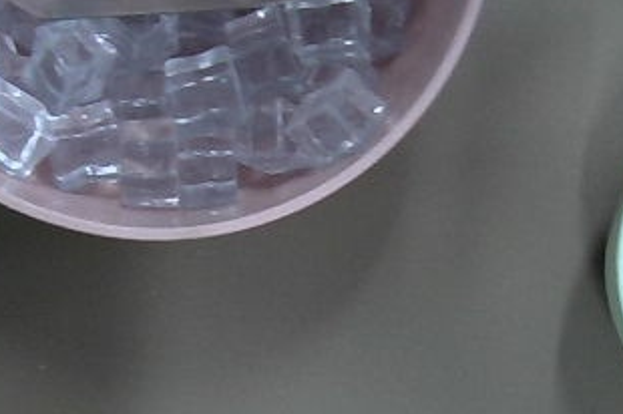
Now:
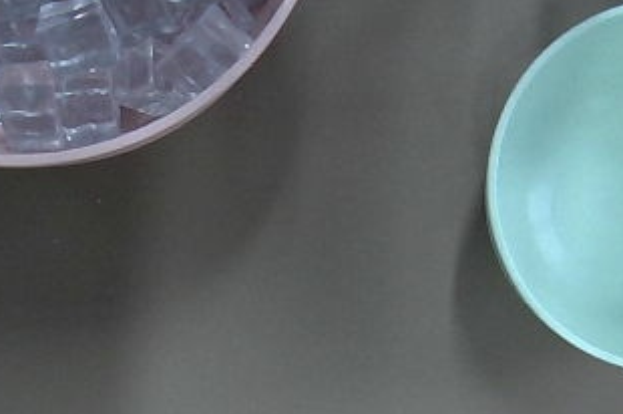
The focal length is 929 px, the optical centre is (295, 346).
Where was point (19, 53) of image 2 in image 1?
[139, 110]
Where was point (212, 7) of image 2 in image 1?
[348, 70]
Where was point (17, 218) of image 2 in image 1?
[115, 267]
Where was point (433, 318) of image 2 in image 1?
[537, 381]
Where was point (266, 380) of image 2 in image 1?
out of view
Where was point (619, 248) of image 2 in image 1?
out of view
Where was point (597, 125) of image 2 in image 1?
out of view
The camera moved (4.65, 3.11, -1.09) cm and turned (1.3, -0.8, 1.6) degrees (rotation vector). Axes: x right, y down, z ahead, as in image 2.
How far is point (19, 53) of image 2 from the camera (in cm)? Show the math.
In image 1: (139, 110)
Lens distortion: small
Without the rotation = (139, 110) rotated by (-1.3, 0.8, -1.6) degrees = (147, 137)
Shift in x = 147 - 19 = 128 px
Pixels from centre = 147 - 295 = -148 px
Depth = (focal length * move right - pixels from centre * move ahead) / shift = (929 * 4.65 - (-148) * (-1.09)) / 128 = (4319.85 - 161.32) / 128 = 4158.53 / 128 = 32.5 cm
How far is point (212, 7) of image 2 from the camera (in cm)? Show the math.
In image 1: (348, 70)
Lens distortion: small
Without the rotation = (348, 70) rotated by (-1.3, 0.8, -1.6) degrees = (353, 91)
Shift in x = 353 - 212 = 141 px
Pixels from centre = 353 - 295 = 58 px
Depth = (focal length * move right - pixels from centre * move ahead) / shift = (929 * 4.65 - 58 * (-1.09)) / 141 = (4319.85 - (-63.22)) / 141 = 4383.07 / 141 = 31.1 cm
